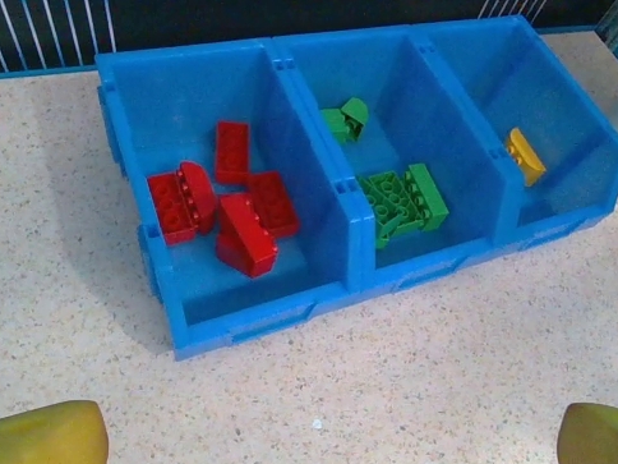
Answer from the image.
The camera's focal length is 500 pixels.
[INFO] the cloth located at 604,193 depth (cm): no cloth in view
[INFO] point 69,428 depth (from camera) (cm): 8
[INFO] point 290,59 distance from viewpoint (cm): 45
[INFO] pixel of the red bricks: 222,203
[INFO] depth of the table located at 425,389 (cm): 43
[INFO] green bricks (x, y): 406,203
